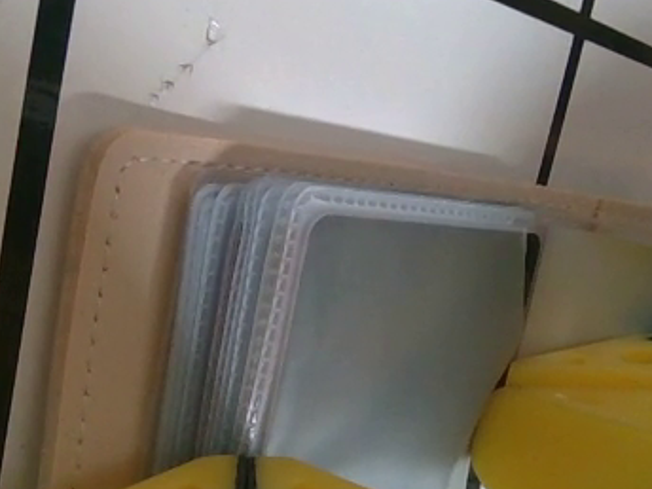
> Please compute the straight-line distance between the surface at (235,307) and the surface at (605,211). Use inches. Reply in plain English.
Roughly 3.8 inches.
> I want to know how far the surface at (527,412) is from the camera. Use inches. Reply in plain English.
Roughly 4.8 inches from the viewpoint.
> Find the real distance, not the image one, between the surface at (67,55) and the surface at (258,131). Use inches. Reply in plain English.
roughly 1.1 inches
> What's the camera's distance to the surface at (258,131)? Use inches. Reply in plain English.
3.8 inches.
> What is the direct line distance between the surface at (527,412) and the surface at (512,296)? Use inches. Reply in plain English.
About 0.7 inches, straight-line.
